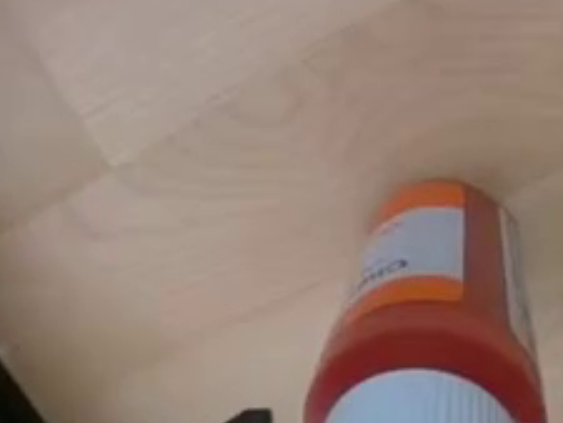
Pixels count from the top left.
- I need to know which is nearer the camera, the orange bottle @ (421, 406) or point (531, 156).
= orange bottle @ (421, 406)
- I need to know which is nearer the camera, point (476, 118) or point (481, 361).
= point (481, 361)
- I need to know which is nearer the camera, point (18, 224) or point (479, 304).
= point (479, 304)
- From the camera, how far is point (68, 71) (m)?
= 0.190
- Along the viewing direction, how far away is point (476, 116) (m)?
= 0.174
- Could you tell me how far apart the orange bottle @ (421, 406) and point (531, 156) really are (m)?
= 0.095
